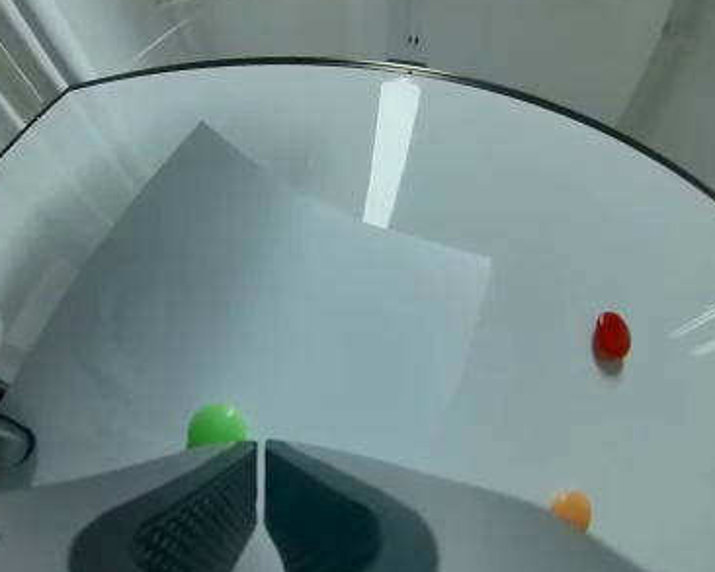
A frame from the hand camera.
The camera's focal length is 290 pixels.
* **the paper at pixel (x=278, y=311) camera range (cm):** 16.3
* **depth to the point at (x=126, y=45) (cm):** 98.9
* **the point at (x=450, y=471) z distance from camera (cm):** 13.8
* **camera-nearest of the point at (x=336, y=237) and the point at (x=141, y=426):** point at (x=141, y=426)
* **deeper of the point at (x=331, y=125) and the point at (x=133, y=84):** point at (x=133, y=84)
